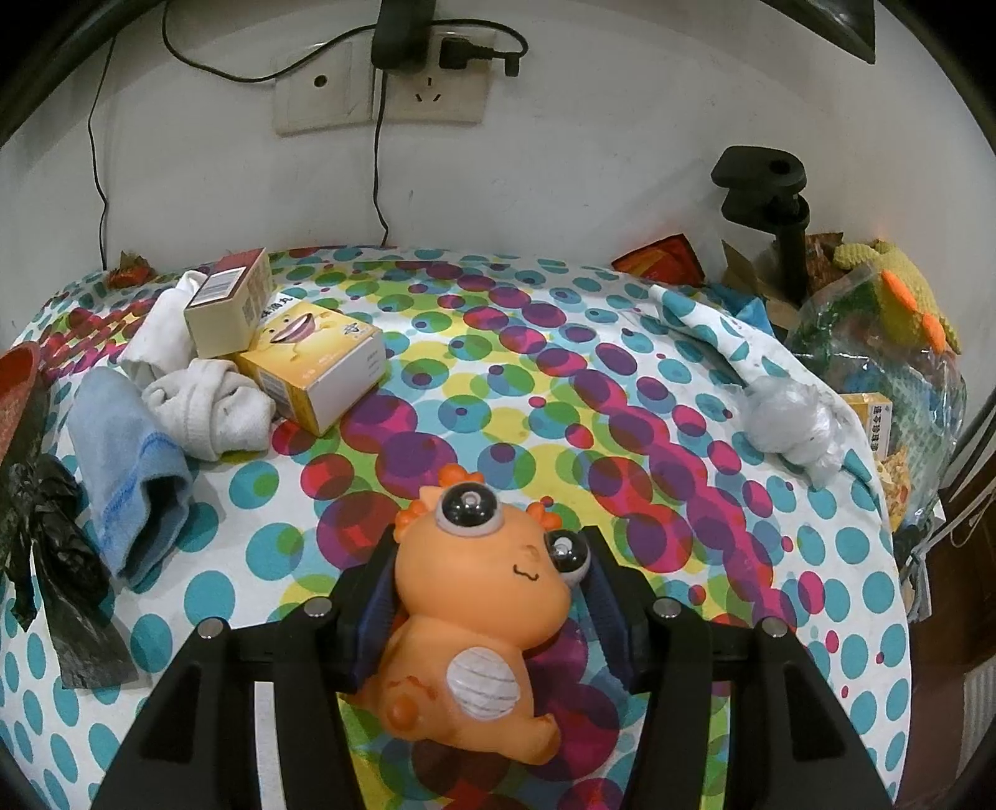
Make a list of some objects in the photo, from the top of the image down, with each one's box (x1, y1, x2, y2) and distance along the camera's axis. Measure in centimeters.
1. red snack packet: [612, 234, 705, 287]; 29.7 cm
2. small beige box: [184, 249, 275, 359]; 13.4 cm
3. yellow cardboard box: [230, 293, 386, 436]; 15.0 cm
4. crumpled clear plastic bag: [738, 377, 846, 489]; 15.6 cm

